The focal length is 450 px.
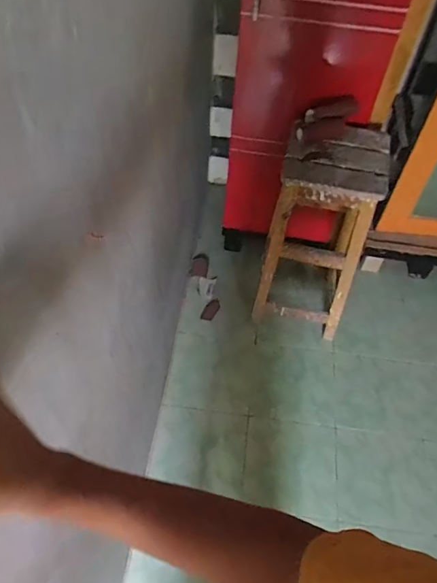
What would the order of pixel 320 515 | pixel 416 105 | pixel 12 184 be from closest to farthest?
pixel 12 184, pixel 320 515, pixel 416 105

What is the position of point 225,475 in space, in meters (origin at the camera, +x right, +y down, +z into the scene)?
(0.021, 0.572, 1.378)

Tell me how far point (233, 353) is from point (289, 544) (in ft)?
4.159

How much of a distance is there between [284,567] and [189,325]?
4.366 feet

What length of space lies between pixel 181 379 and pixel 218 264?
54.4 centimetres

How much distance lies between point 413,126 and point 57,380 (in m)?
1.477

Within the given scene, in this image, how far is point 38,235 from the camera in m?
0.483

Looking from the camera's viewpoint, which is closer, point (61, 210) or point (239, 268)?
point (61, 210)

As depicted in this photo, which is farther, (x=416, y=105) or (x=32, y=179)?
(x=416, y=105)

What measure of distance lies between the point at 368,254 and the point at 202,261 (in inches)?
27.21

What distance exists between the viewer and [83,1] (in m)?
0.534

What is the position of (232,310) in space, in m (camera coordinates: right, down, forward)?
(0.055, 0.075, 1.743)

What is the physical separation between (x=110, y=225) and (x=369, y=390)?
122.2cm

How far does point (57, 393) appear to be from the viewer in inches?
23.60

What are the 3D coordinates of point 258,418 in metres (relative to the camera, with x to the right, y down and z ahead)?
(0.133, 0.423, 1.477)

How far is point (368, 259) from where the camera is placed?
1873 millimetres

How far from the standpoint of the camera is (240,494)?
135.3cm

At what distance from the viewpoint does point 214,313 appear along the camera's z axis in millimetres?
1713

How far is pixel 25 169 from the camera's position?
0.450 metres

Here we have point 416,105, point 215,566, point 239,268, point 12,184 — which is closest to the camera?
point 215,566

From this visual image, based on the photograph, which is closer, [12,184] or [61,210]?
[12,184]

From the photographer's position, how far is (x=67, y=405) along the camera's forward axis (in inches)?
25.31

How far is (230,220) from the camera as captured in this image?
186.6 cm
